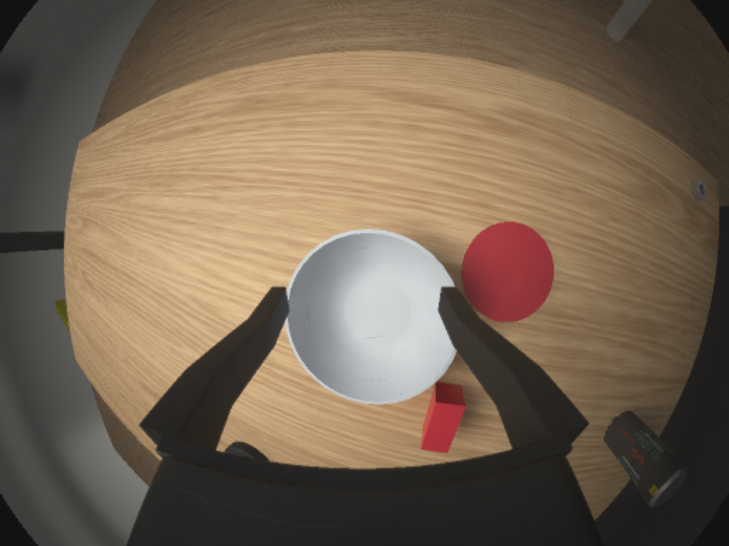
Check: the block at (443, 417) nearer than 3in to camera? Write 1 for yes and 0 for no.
0
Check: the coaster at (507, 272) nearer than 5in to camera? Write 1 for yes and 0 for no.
0
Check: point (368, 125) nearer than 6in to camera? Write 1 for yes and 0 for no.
0
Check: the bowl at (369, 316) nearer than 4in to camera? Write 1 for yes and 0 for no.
0
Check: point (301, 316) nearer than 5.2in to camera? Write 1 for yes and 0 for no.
0
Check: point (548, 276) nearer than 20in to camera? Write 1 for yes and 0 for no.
1
